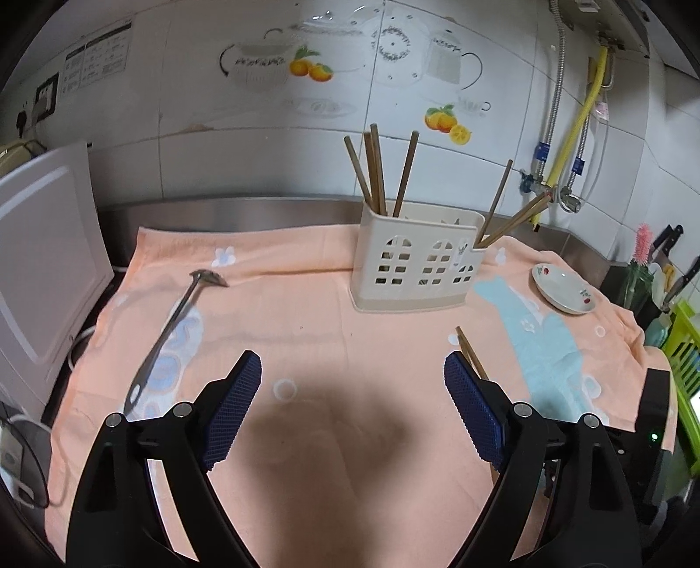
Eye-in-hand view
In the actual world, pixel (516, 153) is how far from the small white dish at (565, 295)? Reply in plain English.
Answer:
The distance is about 34.3 cm.
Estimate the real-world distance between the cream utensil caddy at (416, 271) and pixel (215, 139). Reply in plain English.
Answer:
The distance is about 35.7 cm.
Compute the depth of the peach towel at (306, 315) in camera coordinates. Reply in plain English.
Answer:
Maybe 35.1 cm.
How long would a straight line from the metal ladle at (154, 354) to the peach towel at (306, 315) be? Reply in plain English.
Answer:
Estimated: 20.4 cm.
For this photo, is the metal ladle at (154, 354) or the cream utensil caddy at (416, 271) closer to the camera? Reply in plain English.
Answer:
The nearer one is the metal ladle.
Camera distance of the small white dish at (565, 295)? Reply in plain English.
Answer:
That's 48.7 cm.
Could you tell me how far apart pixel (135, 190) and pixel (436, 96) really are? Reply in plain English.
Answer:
It's about 53.4 cm.
